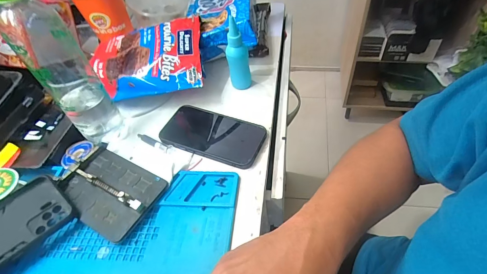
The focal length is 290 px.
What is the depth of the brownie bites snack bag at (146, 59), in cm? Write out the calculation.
Opposite edges: (92, 69), (199, 51)
True size across the view: about 18.4 cm
Size in pixels = sqrt((199 - 92)^2 + (69 - 51)^2) = 109 px
Depth = focal length * true size / size in pixels = 290 * 18.4 / 109 = 49.0 cm
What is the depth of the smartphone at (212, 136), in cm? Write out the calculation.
Opposite edges: (168, 120), (260, 150)
True size across the view: about 13.9 cm
Size in pixels = sqrt((260 - 168)^2 + (150 - 120)^2) = 97 px
Depth = focal length * true size / size in pixels = 290 * 13.9 / 97 = 41.6 cm
